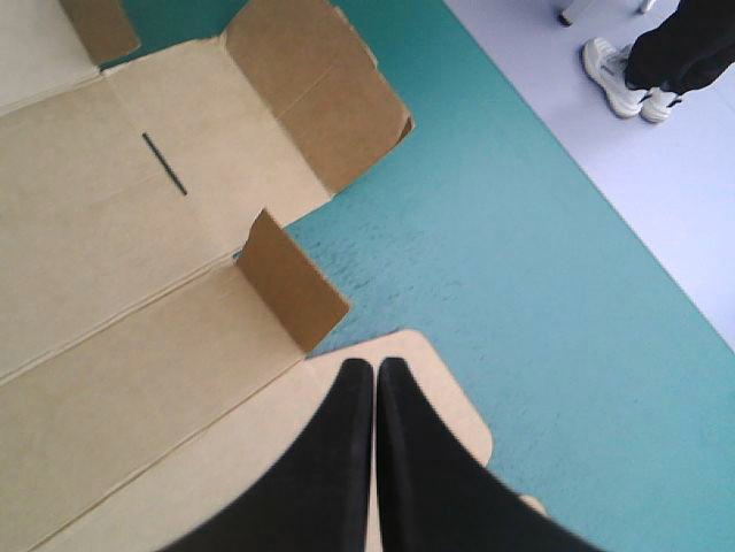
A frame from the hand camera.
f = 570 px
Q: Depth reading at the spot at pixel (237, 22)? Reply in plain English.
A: The spot at pixel (237, 22) sits 50.3 centimetres from the camera.
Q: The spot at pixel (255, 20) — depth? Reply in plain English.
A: The z-distance from the camera to the spot at pixel (255, 20) is 48.9 centimetres.
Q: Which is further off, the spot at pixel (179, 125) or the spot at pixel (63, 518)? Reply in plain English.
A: When the spot at pixel (179, 125) and the spot at pixel (63, 518) are compared by camera distance, the farther is the spot at pixel (179, 125).
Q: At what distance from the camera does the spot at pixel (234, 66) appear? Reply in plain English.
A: The camera sees the spot at pixel (234, 66) at a depth of 50.2 centimetres.
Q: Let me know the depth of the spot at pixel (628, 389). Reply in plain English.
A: The spot at pixel (628, 389) appears at a camera distance of 53.5 centimetres.
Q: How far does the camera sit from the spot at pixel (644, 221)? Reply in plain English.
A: The spot at pixel (644, 221) sits 88.8 centimetres from the camera.
